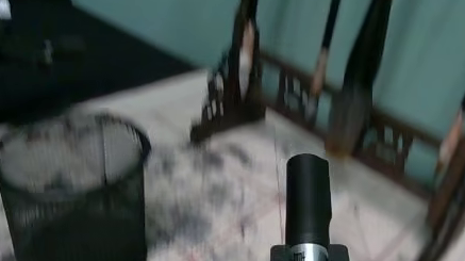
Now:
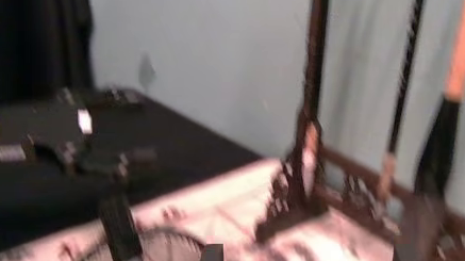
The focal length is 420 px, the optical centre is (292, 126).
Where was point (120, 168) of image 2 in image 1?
[45, 55]
